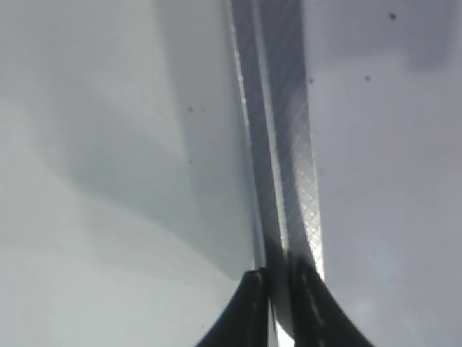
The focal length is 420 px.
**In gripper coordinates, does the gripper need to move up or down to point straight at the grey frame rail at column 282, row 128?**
Up.

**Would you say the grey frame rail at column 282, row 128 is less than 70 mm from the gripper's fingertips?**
Yes.

